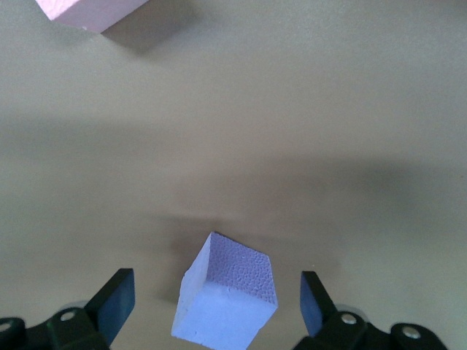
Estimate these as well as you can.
A box must be placed so both the purple block seen at (228, 300) and the pink block seen at (91, 14) are to its right in the image. Which one should it sit just beside, the pink block seen at (91, 14) or the purple block seen at (228, 300)? Answer: the pink block
If a divider is placed between the pink block seen at (91, 14) and the purple block seen at (228, 300), on which side of it in the image does the pink block seen at (91, 14) end up, right or left? Answer: left
